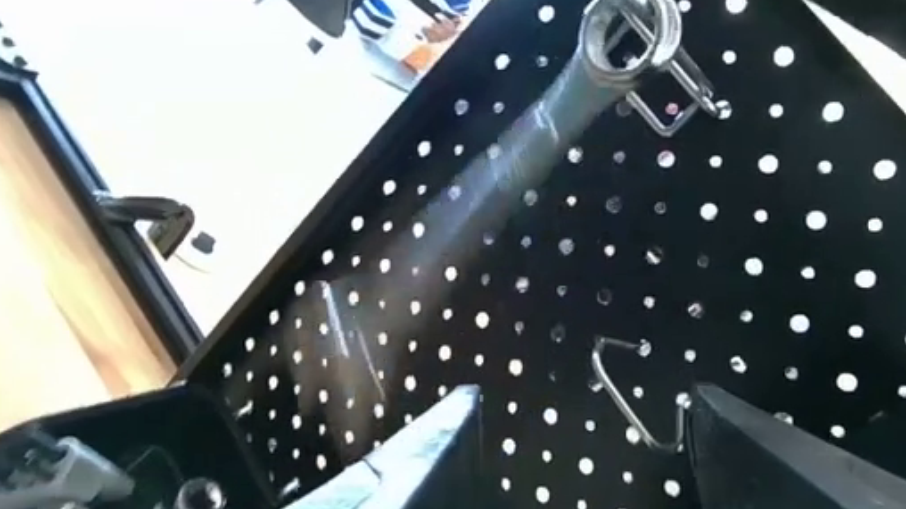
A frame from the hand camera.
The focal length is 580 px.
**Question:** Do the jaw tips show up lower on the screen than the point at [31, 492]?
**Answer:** no

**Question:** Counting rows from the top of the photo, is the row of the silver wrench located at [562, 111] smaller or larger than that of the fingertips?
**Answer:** smaller

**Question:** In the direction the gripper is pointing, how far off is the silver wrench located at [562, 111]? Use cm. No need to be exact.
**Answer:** 14

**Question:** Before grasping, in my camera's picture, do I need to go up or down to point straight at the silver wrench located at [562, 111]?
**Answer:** up

